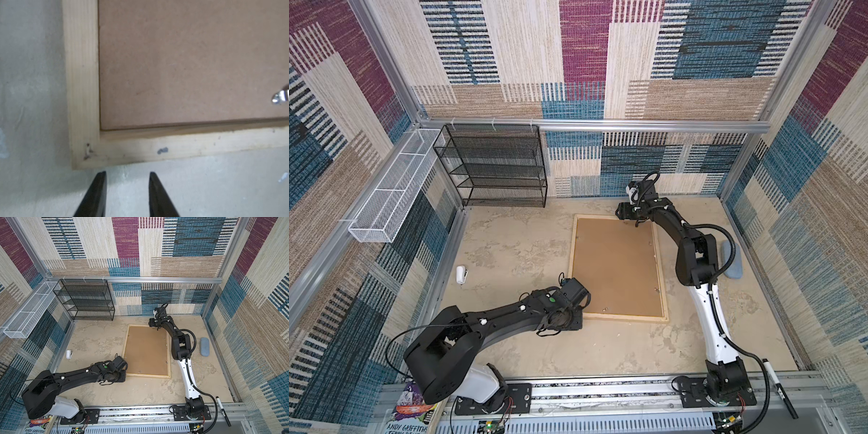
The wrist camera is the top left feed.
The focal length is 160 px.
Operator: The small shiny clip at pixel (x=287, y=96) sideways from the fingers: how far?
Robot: Right 12.3 cm
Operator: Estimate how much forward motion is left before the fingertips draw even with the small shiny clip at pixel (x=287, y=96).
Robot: 4.3 cm
